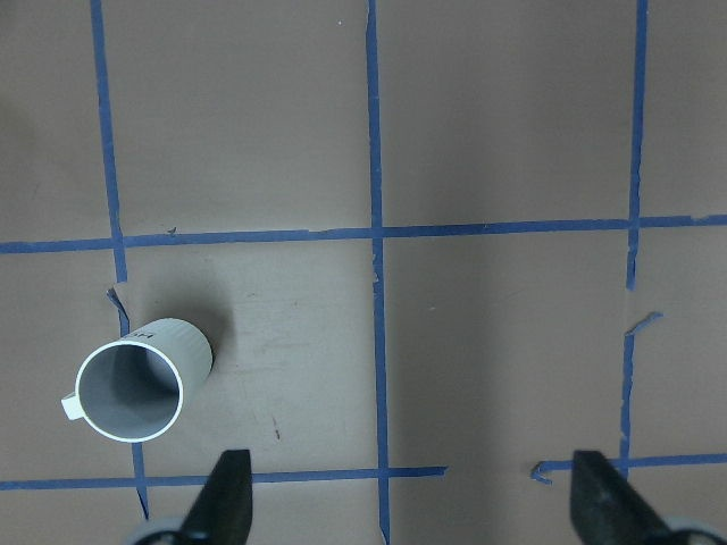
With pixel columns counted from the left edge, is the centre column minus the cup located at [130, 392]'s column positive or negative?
positive

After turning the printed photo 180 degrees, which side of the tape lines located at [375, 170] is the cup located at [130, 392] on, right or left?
right

